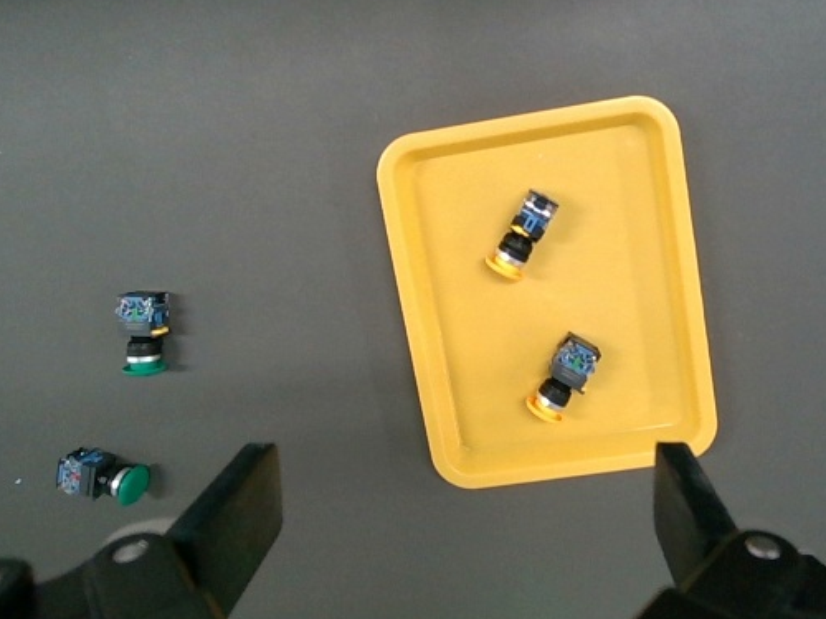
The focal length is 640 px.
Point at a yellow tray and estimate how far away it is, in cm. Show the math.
Location: (612, 271)
Edge pixels: (521, 116), (581, 475)
Size in pixels = √((581 - 521)² + (475 - 116)²) = 364 px
True size ≈ 33.2 cm
Depth = focal length × true size / size in pixels = 640 × 33.2 / 364 = 58.4 cm
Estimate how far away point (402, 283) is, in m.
0.58
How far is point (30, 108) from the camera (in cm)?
61.2
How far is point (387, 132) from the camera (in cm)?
59.0
